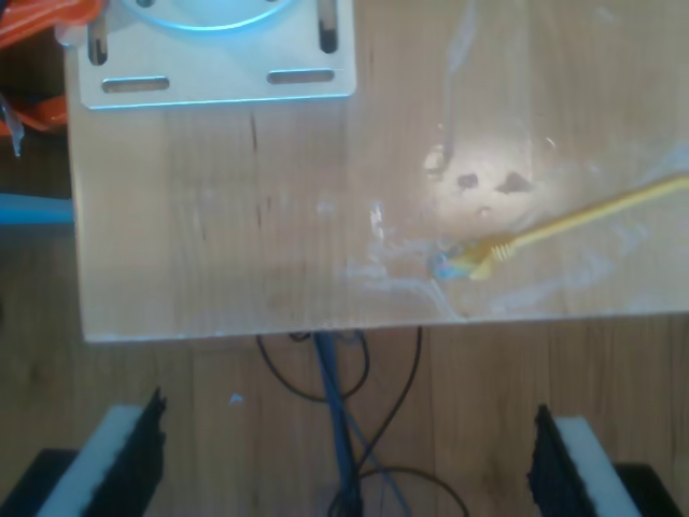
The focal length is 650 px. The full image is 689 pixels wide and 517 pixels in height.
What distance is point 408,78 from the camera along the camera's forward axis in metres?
0.32

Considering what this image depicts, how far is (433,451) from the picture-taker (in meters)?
1.07

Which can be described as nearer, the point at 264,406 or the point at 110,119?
the point at 110,119

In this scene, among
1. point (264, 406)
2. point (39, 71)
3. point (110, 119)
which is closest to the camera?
point (110, 119)

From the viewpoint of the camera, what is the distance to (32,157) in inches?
41.15

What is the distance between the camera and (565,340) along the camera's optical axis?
42.12 inches

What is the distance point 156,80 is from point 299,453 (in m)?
0.86

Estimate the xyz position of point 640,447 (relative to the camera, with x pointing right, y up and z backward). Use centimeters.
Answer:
(47.0, -31.3, -108.0)

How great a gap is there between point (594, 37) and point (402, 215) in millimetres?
125

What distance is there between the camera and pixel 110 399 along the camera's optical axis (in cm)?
107.0

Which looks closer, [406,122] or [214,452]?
[406,122]

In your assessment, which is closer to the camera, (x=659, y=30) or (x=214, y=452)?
(x=659, y=30)

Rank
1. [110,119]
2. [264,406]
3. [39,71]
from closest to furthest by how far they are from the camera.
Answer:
[110,119], [39,71], [264,406]

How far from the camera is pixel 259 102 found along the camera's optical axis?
31.4 centimetres

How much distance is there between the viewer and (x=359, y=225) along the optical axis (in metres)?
0.32

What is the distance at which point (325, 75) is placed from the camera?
312mm

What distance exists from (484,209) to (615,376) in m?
0.86

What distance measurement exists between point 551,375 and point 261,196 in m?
0.87

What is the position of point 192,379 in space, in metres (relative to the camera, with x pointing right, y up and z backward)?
(-0.259, -0.200, -1.064)

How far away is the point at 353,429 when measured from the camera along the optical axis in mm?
1068

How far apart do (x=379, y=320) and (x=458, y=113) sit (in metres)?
0.11

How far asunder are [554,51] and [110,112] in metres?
0.21

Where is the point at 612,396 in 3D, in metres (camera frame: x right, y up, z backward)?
(0.422, -0.229, -1.074)
